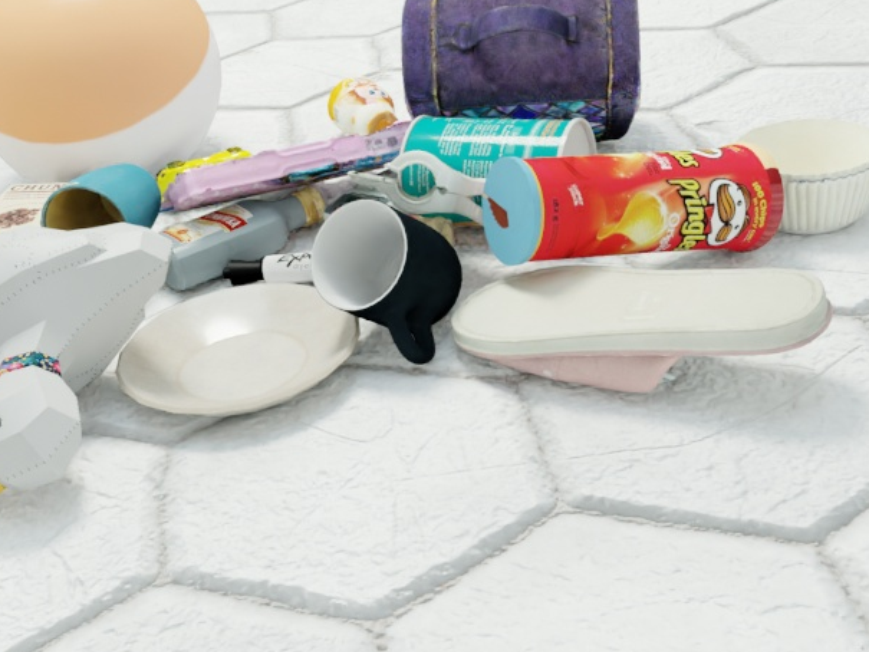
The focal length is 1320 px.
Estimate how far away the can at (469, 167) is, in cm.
113.8
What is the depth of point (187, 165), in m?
1.303
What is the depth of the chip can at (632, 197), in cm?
100.2
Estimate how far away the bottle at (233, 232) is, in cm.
118.9
